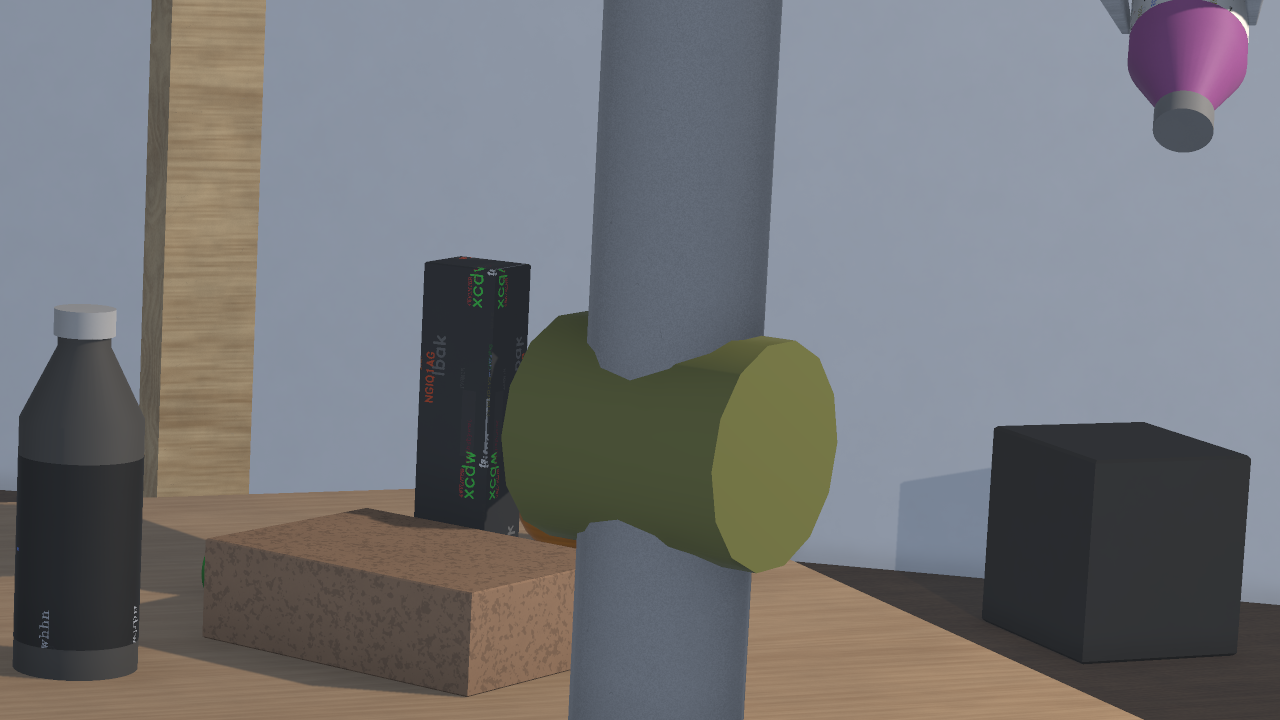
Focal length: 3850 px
Operator: Check if the bottle at (x=1187, y=64) is closer to camera than the point at (x=784, y=157).
Robot: yes
Operator: Which is the more faraway one, the box at (x=395, y=599) or the point at (x=615, y=708)?
Robot: the box at (x=395, y=599)
Operator: Does the gap between the lens and the point at (x=503, y=580) exceed 0.8m?
Robot: yes
Operator: depth check: the point at (x=518, y=22) beyond the point at (x=463, y=506)?
Robot: yes
